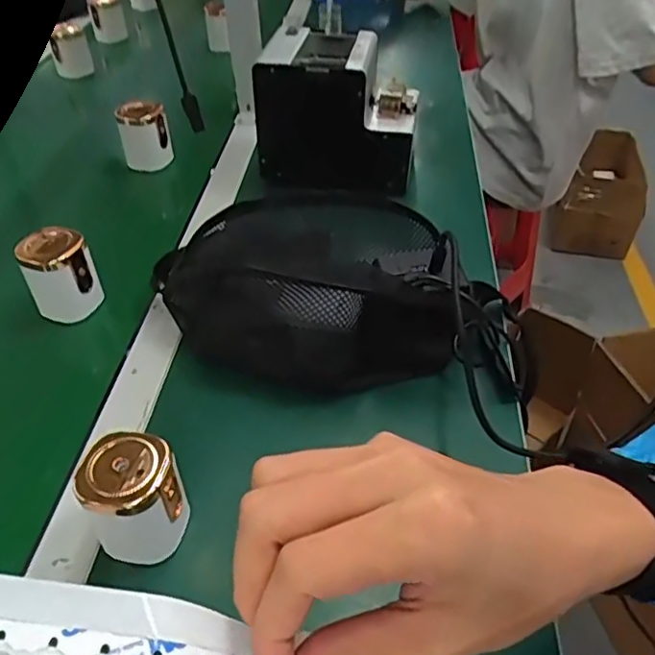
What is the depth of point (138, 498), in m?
0.366
